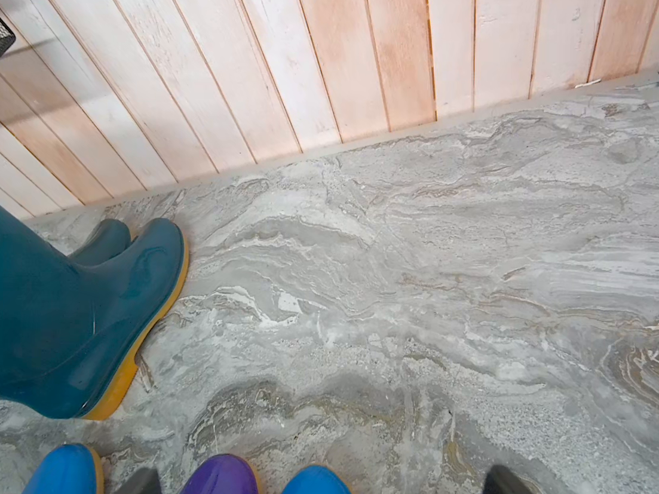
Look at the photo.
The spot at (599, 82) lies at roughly 509 millimetres from the camera.
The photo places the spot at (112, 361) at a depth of 440 millimetres.
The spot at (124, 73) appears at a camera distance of 536 millimetres.
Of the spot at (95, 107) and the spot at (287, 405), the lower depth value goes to the spot at (287, 405).
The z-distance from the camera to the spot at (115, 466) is 411 millimetres.
